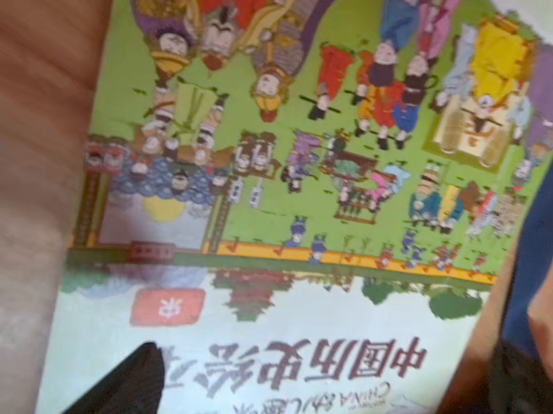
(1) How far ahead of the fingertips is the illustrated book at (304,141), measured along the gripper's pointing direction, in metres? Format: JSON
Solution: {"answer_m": 0.048}
